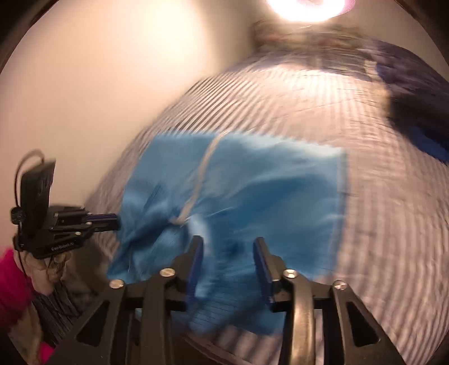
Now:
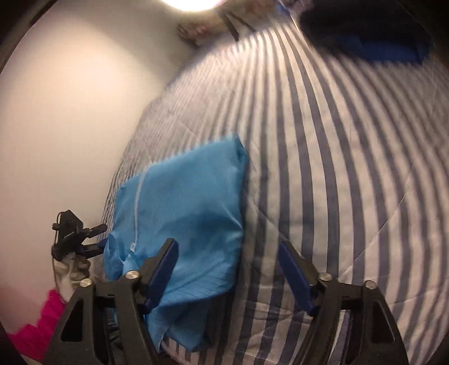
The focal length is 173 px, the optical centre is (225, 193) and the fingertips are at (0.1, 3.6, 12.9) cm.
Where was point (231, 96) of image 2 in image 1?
[312, 115]
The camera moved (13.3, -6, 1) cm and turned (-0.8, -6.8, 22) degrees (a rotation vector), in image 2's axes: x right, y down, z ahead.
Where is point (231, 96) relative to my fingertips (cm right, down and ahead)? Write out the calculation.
Same point in image 1: (312, 115)
Lens distortion: too large to triangulate
Depth by eye ≈ 27.7 cm
Right of the camera ≈ 1.1 cm
Down from the camera ≈ -17.4 cm
Offset = (right, down, depth) - fingertips = (1.1, -17.4, 27.7) - (0.1, 3.6, 12.9) = (1.0, -21.0, 14.8) cm
If I closed now, would that point be between the fingertips? no
